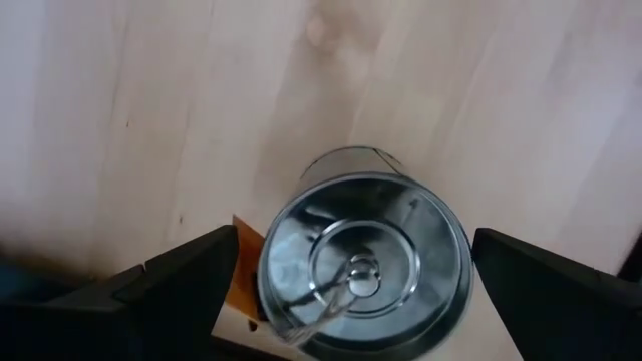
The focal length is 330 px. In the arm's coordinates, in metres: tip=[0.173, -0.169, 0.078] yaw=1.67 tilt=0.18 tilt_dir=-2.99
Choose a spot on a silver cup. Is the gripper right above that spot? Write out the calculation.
Silver cup: at (363, 263)
Going straight down, the gripper lands at: (353, 238)
Gap right in the image ≈ 0.004 m
Gap up in the image ≈ -0.009 m
Image right, in the arm's axes = (cos(yaw), sin(yaw)) = (cos(1.67), sin(1.67)) = (-0.099, 0.995)
Image up, in the arm's axes = (-sin(yaw), cos(yaw)) = (-0.995, -0.099)
Move = gap right × image right + gap up × image up = 0.004 × (-0.099, 0.995) + (-0.009) × (-0.995, -0.099) = (0.009, 0.005) m
Target = tip + move = (0.173, -0.169) + (0.009, 0.005) = (0.182, -0.164) m
Distance to move = √(0.009² + 0.005²) = 0.010 m
Lined up (within 0.02 m)? 0.010 < 0.02, so yes
